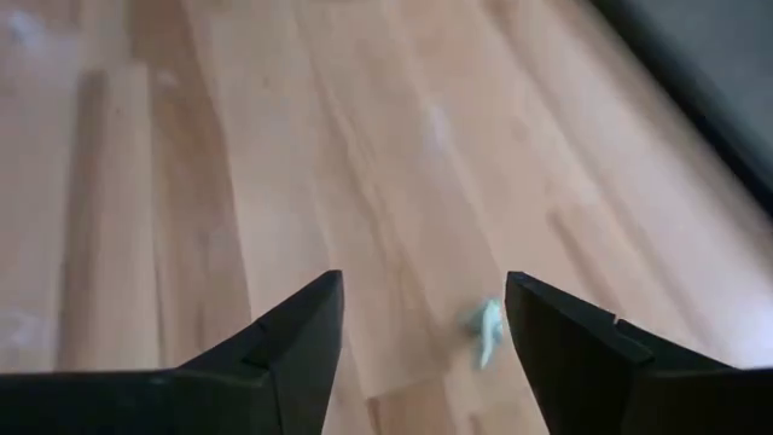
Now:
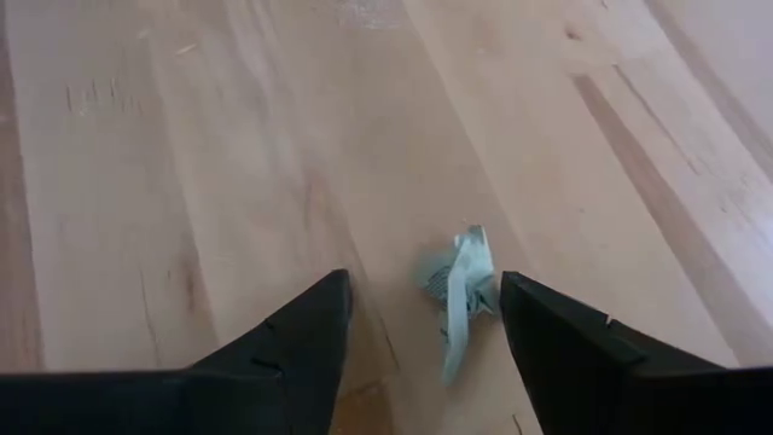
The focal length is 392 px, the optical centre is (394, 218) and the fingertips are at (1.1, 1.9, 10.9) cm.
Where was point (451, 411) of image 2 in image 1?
[482, 393]
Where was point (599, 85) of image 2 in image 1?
[567, 224]
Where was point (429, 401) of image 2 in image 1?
[468, 388]
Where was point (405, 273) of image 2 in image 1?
[451, 320]
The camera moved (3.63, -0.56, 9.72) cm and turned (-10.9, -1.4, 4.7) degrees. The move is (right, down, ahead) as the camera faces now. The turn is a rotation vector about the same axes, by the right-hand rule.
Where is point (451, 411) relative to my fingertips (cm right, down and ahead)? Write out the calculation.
Match in image 1: (482, 393)
Lens distortion: small
Without the rotation = (482, 393) rotated by (10.9, 1.4, -4.7) degrees = (497, 303)
Parallax in y = 303 - 411 = -108 px
Pixels from centre = 303 - 218 = 85 px
Depth = (focal length × move down - pixels from centre × move ahead) / parallax = (392 × (-0.56) - 85 × 9.72) / (-108) = (-219.52 - 826.2) / (-108) = -1045.72 / (-108) = 9.7 cm
Right of the camera = (x - centre x) × depth / focal length = (451 - 394) × 9.7 / 392 = 1.4 cm
Down from the camera = (y - centre y) × depth / focal length = (411 - 218) × 9.7 / 392 = 4.8 cm
Offset = (right, down, depth) - fingertips = (1.4, 4.8, 9.7) - (1.1, 1.9, 10.9) = (0.3, 2.9, -1.2) cm
Would the fingertips close on that exact spot? no
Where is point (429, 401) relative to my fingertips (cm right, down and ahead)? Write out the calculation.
Match in image 1: (468, 388)
Lens distortion: small
Without the rotation = (468, 388) rotated by (10.9, 1.4, -4.7) degrees = (483, 299)
Parallax in y = 299 - 401 = -102 px
Pixels from centre = 299 - 218 = 81 px
Depth = (focal length × move down - pixels from centre × move ahead) / parallax = (392 × (-0.56) - 81 × 9.72) / (-102) = (-219.52 - 787.32) / (-102) = -1006.84 / (-102) = 9.9 cm
Right of the camera = (x - centre x) × depth / focal length = (429 - 394) × 9.9 / 392 = 0.9 cm
Down from the camera = (y - centre y) × depth / focal length = (401 - 218) × 9.9 / 392 = 4.6 cm
Offset = (right, down, depth) - fingertips = (0.9, 4.6, 9.9) - (1.1, 1.9, 10.9) = (-0.2, 2.7, -1.0) cm
Would the fingertips close on that exact spot? no
